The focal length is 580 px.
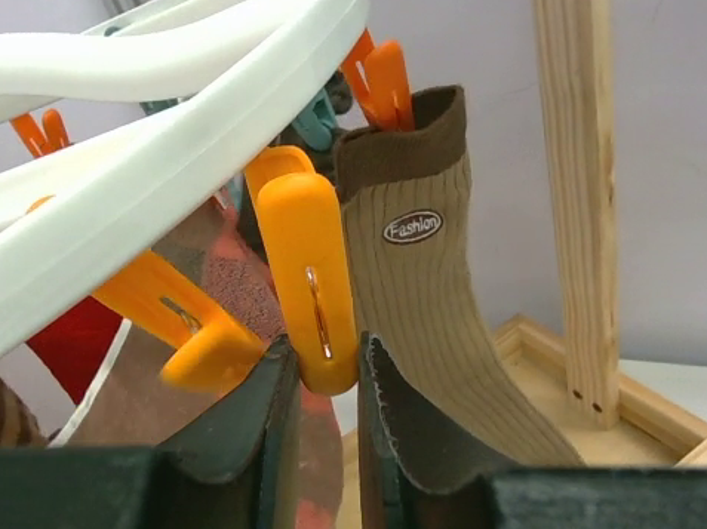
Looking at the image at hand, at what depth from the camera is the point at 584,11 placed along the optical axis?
0.337 metres

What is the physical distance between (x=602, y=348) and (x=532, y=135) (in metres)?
0.200

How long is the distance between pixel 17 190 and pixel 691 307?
60.7 cm

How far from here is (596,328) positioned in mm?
484

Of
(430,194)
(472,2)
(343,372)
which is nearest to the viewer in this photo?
(343,372)

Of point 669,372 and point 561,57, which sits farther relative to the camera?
point 669,372

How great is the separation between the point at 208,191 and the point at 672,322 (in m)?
0.600

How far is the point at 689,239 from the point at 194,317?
1.716ft

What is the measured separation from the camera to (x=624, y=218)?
548mm

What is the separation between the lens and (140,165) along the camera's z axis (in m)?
0.096

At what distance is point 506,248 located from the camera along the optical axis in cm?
62.3

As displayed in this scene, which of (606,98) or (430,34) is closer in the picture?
(606,98)

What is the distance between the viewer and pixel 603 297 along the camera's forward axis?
458mm

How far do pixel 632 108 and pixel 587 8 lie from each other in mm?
182

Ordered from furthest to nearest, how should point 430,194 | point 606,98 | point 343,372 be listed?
1. point 606,98
2. point 430,194
3. point 343,372

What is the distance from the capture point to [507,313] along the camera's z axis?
0.672m

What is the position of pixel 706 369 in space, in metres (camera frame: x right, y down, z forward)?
(0.347, 0.104, 0.581)

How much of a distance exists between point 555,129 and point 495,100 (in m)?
0.138

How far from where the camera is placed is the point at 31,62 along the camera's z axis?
0.178 m

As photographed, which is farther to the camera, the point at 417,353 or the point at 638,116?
the point at 638,116

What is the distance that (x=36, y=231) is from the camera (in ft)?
0.288

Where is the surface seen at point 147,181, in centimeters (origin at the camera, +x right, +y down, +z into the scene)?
(-3.5, -1.4, 9.7)

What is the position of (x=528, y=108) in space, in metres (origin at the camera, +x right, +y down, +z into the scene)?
(0.156, -0.139, 0.528)
